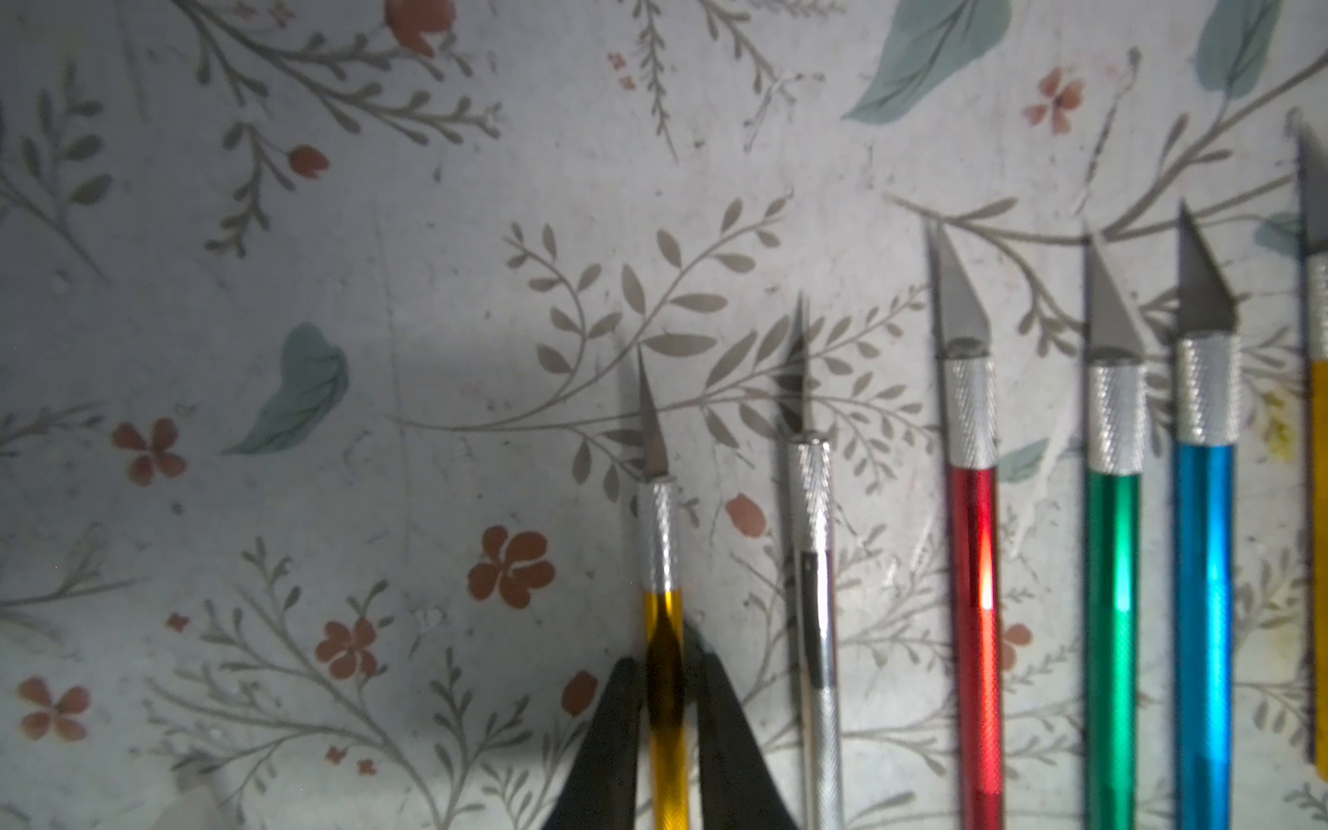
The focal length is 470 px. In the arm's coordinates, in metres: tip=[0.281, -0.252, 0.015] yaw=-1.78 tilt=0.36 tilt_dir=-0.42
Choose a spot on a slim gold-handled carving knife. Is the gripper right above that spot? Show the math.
Slim gold-handled carving knife: pixel (658, 559)
Spot straight below the gripper: (663, 677)
Offset right in the image ≈ -0.001 m
Offset up in the image ≈ 0.023 m
Image right, in the arm's axes = (cos(yaw), sin(yaw)) = (cos(-1.78), sin(-1.78)) = (-0.208, -0.978)
Image up, in the arm's axes = (-sin(yaw), cos(yaw)) = (0.978, -0.208)
Move = offset right · image right + offset up · image up = -0.001 · (-0.208, -0.978) + 0.023 · (0.978, -0.208) = (0.023, -0.004) m
Goal = tip + move = (0.281, -0.252) + (0.023, -0.004) = (0.304, -0.256) m
Length of the move = √(0.023² + (-0.004)²) = 0.023 m
Lined up (within 0.02 m)? 0.023 ≥ 0.02, so no
